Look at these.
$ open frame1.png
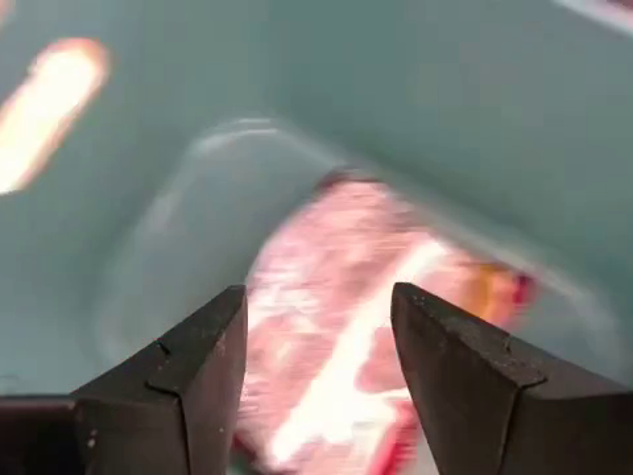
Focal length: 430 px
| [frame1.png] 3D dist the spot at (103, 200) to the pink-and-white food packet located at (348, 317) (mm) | 123 |
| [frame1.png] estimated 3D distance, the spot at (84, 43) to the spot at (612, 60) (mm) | 162 |
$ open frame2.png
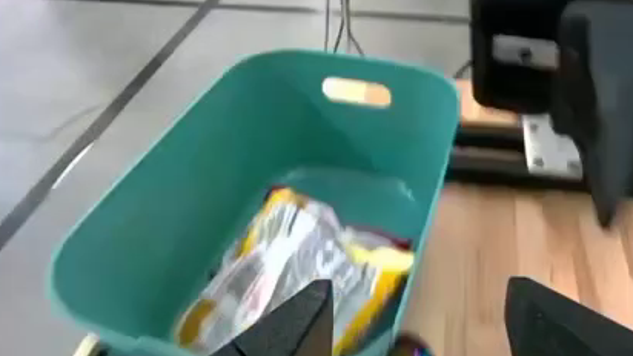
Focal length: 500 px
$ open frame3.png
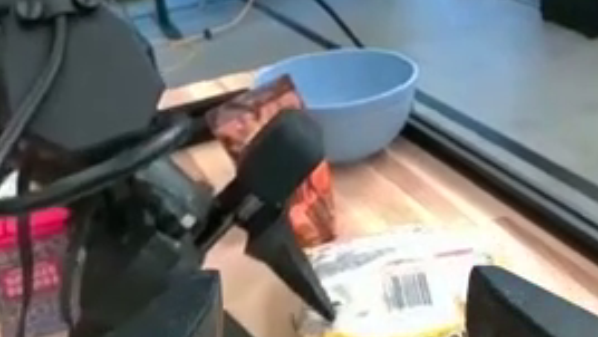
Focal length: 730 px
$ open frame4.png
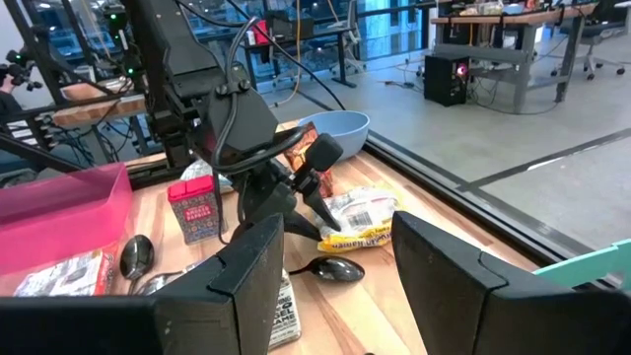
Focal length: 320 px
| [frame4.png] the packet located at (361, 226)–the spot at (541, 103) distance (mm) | 3656 |
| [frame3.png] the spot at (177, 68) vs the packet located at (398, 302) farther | spot at (177, 68) |
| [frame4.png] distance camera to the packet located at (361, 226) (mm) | 419 |
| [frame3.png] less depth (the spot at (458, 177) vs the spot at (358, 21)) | spot at (458, 177) |
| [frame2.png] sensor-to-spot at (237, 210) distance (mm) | 431 |
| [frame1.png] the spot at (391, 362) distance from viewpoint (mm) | 198 |
